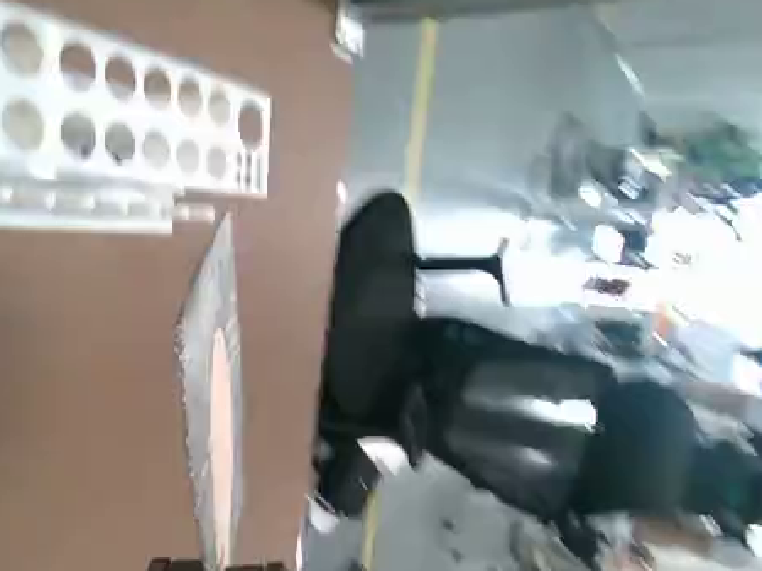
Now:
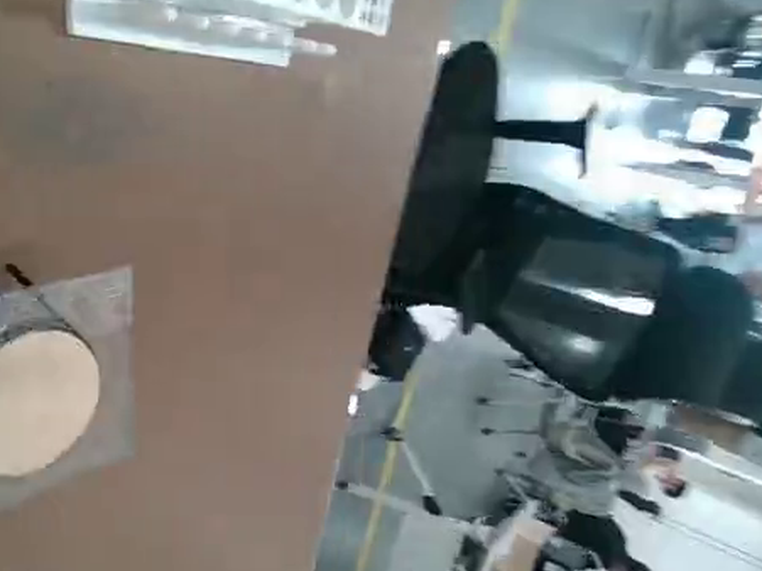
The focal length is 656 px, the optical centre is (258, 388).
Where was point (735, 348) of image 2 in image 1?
[684, 454]
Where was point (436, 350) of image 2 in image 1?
[393, 480]
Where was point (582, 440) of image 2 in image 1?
[554, 555]
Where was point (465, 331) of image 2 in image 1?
[413, 461]
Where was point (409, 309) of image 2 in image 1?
[360, 444]
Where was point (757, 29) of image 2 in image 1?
[633, 160]
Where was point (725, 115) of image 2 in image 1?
[622, 237]
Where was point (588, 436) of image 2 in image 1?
[560, 551]
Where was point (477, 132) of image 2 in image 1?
[397, 273]
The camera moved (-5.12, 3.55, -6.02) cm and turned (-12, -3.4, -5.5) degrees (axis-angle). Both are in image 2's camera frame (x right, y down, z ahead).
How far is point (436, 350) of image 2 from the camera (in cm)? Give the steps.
Match in image 1: (393, 480)
Lens distortion: small
Corrected for the turn = (393, 480) rotated by (12, 3.4, 5.5) degrees = (430, 357)
Parallax in y = 357 - 350 = 7 px, too small to triangulate
Depth: about 333.7 cm
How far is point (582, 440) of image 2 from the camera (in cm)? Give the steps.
Match in image 1: (554, 555)
Lens distortion: small
Corrected for the turn = (554, 555) rotated by (12, 3.4, 5.5) degrees = (580, 446)
Parallax in y = 446 - 440 = 6 px, too small to triangulate
Depth: about 399.7 cm
